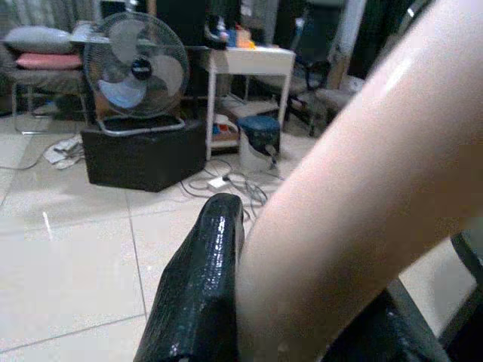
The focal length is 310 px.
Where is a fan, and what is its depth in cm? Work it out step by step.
Position in the image: (136, 67)
Opposite edges: (86, 77), (188, 66)
Size in pixels = √((188 − 86)² + (77 − 66)²) = 103 px
Physical size ≈ 39.8 cm
Distance = focal length × physical size ÷ size in pixels = 310 × 39.8 ÷ 103 = 119.8 cm
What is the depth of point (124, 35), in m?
1.15
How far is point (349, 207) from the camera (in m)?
0.06
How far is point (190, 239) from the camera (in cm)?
7.0
